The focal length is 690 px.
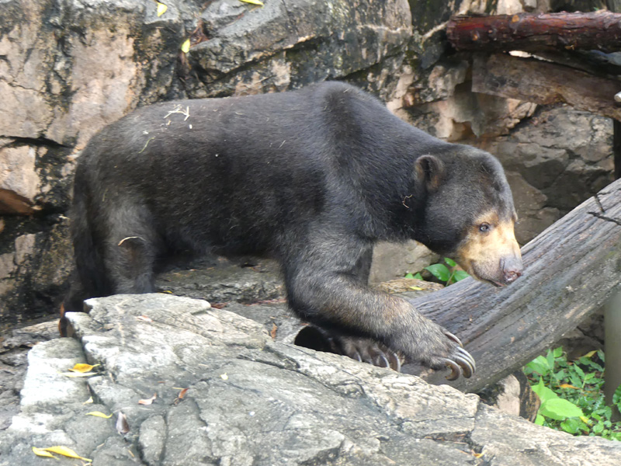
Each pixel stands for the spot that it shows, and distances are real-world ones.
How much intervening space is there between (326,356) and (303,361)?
19cm

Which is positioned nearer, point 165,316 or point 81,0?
point 165,316

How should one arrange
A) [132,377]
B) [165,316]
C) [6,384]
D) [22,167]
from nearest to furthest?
[132,377] < [165,316] < [6,384] < [22,167]

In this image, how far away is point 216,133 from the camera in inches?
170

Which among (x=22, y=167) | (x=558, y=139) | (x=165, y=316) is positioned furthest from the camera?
(x=558, y=139)

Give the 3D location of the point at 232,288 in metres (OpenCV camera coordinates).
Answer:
(-0.67, 0.48, 5.92)

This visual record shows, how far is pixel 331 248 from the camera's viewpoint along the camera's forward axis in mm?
4086

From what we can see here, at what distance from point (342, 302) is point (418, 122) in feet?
13.9

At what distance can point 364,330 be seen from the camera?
4027 millimetres

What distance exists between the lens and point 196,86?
18.5 feet

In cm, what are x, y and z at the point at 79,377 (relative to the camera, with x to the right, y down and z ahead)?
(-94, 59, 280)

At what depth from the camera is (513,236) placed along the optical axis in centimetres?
410

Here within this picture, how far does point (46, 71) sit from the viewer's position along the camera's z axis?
4.88 metres

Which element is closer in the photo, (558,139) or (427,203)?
(427,203)

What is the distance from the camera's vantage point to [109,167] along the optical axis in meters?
4.30

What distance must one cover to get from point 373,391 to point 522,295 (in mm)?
1739

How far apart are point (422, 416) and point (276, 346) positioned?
0.81m

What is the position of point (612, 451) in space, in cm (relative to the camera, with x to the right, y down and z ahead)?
(118, 85, 270)

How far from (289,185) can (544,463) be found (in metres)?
2.27

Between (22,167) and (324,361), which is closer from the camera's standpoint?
(324,361)

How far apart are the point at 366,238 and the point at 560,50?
3747mm

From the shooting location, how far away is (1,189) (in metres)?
4.85

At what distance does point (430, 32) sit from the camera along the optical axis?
7246mm
